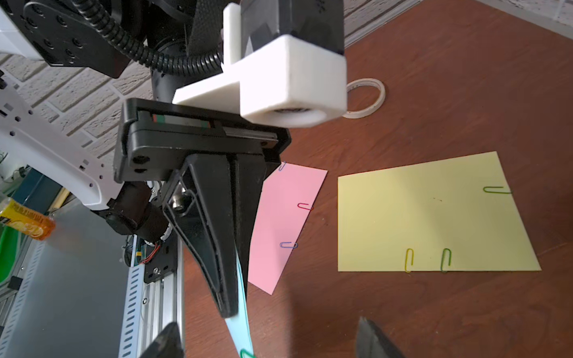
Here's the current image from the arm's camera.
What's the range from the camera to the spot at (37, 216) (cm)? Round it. 70 cm
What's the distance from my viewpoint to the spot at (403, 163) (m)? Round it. 0.42 m
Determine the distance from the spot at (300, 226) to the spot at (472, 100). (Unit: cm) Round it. 32 cm
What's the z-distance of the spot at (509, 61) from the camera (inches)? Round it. 18 in
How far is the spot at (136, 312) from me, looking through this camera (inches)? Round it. 18 in
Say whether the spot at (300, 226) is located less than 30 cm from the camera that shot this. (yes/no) no
